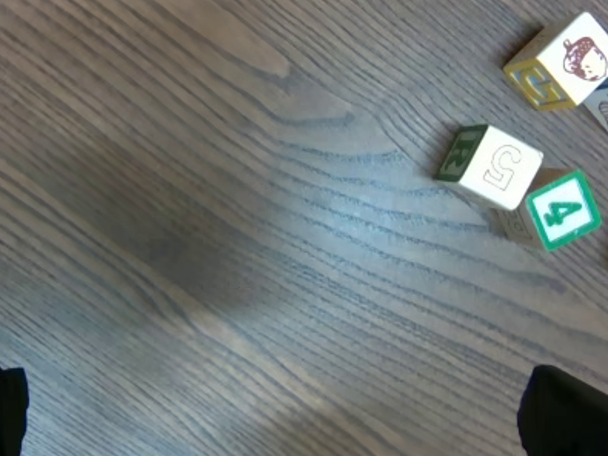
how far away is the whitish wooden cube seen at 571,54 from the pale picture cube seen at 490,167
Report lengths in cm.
About 6 centimeters.
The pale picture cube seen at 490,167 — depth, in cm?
About 23 centimeters.
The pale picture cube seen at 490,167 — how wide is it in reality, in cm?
About 4 centimeters.
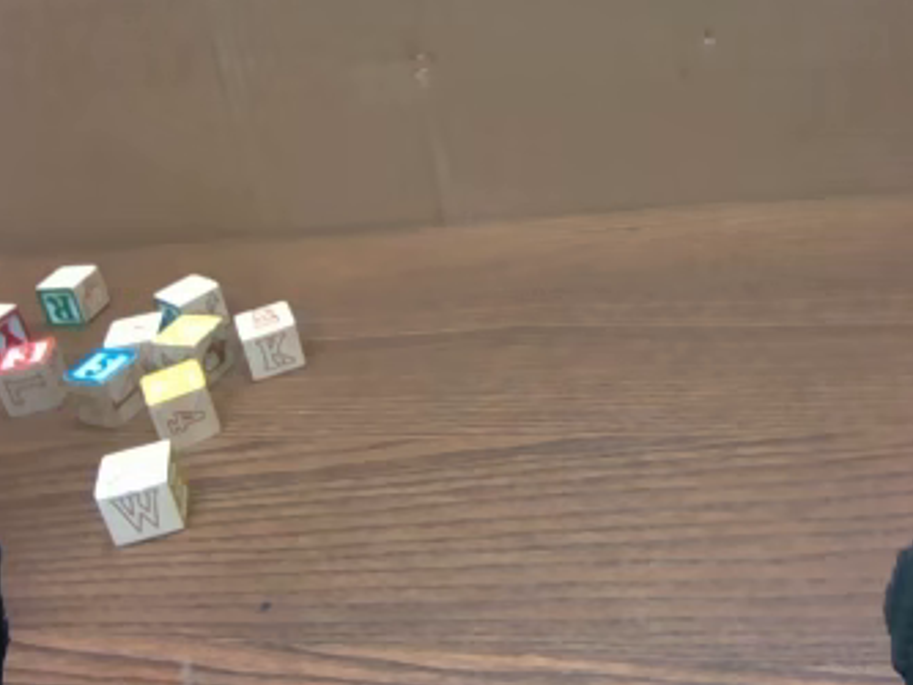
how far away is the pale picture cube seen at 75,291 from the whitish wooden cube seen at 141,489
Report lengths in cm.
About 25 centimeters.
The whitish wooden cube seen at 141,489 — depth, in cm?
About 38 centimeters.
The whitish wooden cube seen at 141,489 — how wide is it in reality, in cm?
About 3 centimeters.
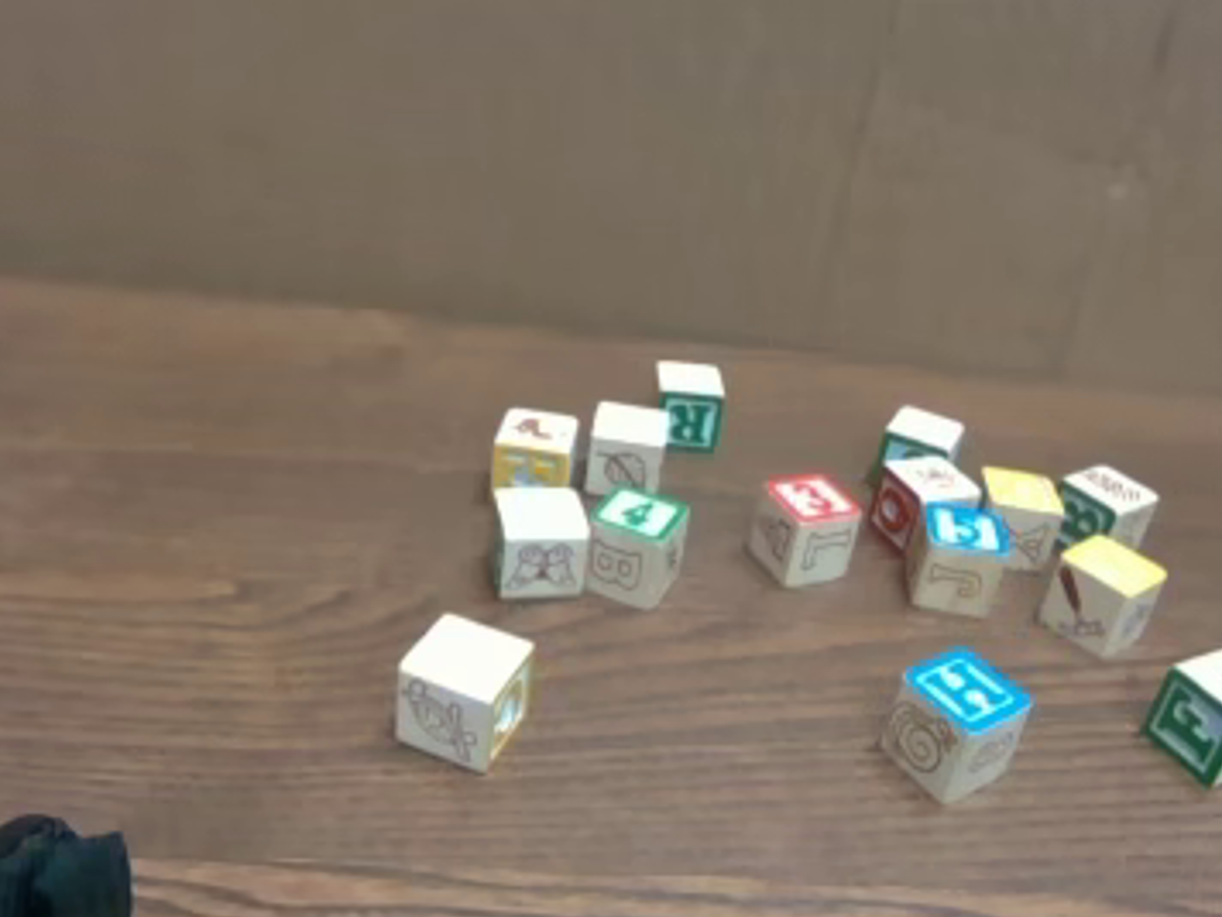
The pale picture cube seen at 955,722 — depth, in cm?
About 33 centimeters.
